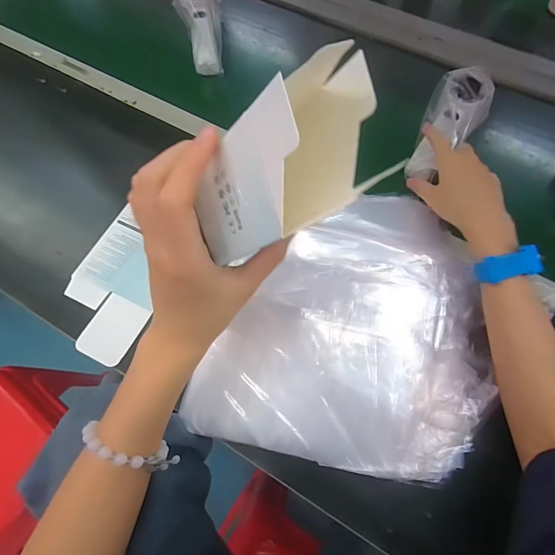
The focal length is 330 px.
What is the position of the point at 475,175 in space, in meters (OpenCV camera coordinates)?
(0.213, -0.109, 0.340)

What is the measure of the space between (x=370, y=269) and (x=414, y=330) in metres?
0.08

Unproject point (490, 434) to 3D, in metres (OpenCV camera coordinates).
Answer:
(0.211, 0.155, 0.300)

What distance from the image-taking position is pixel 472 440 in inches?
12.16

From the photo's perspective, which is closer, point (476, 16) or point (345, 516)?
point (345, 516)

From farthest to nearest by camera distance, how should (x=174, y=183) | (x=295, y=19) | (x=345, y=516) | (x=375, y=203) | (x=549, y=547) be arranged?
(x=295, y=19)
(x=375, y=203)
(x=345, y=516)
(x=549, y=547)
(x=174, y=183)

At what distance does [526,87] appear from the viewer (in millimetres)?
576

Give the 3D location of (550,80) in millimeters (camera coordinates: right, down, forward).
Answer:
(485, -348, 558)

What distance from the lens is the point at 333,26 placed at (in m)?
0.63

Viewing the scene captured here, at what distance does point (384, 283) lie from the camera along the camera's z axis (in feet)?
1.13

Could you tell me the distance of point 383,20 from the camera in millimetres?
583

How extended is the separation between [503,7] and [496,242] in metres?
0.62

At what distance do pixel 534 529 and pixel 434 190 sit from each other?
316mm

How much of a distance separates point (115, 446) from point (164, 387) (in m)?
0.05

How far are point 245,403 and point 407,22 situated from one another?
0.66 metres

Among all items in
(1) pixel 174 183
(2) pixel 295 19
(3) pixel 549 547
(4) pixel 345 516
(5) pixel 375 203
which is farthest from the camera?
(2) pixel 295 19

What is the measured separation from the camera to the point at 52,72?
22.01 inches

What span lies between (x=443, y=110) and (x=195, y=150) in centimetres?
39.5

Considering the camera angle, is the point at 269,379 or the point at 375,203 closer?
the point at 269,379

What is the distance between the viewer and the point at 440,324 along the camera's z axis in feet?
1.07

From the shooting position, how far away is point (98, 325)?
1.315 feet

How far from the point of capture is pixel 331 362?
325 millimetres

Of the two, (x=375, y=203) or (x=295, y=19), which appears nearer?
(x=375, y=203)
